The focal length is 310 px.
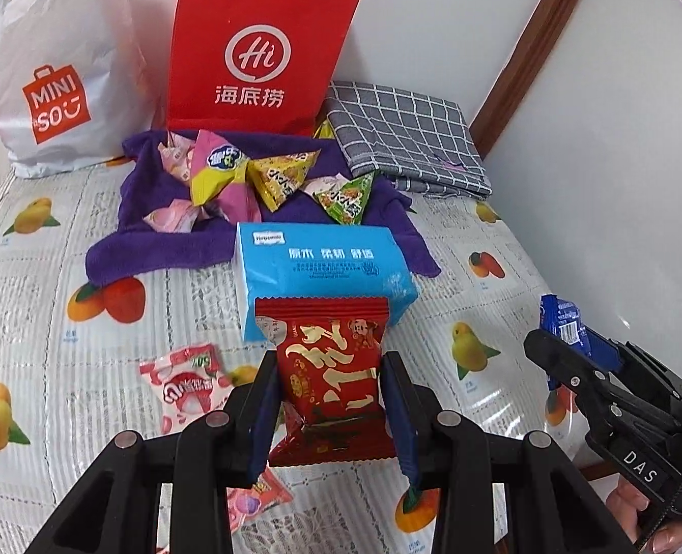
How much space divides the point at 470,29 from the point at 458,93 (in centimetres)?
16.9

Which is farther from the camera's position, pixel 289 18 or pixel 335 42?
pixel 335 42

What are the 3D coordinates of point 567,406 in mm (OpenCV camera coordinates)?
(319, 179, 324)

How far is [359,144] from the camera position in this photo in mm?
427

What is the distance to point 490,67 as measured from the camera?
1.795ft

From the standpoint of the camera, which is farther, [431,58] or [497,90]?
[497,90]

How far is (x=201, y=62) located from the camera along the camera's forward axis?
295 millimetres

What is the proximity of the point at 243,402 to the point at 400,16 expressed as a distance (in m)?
0.620

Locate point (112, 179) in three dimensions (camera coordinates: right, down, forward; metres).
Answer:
(-0.290, -0.126, 0.308)

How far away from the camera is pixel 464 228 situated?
1.632 feet

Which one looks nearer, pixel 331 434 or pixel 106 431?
pixel 331 434

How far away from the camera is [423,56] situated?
0.498m

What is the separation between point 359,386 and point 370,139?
43.1 centimetres

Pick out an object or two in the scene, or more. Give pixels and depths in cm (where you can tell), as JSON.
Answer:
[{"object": "blue tissue pack", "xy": [322, 268], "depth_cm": 25.4}, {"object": "red paper bag", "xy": [256, 54], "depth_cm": 31.3}, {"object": "white plastic bag", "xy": [52, 59]}, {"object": "folded grey checked cloth", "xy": [403, 141], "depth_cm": 49.5}, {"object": "table", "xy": [415, 519], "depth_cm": 19.8}, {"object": "red snack packet", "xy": [330, 359], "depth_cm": 10.5}]

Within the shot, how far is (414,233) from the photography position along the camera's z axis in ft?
1.217

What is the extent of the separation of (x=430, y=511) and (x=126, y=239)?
14.12 inches

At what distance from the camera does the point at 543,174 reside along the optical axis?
58.3 cm

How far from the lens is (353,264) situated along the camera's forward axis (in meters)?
0.268
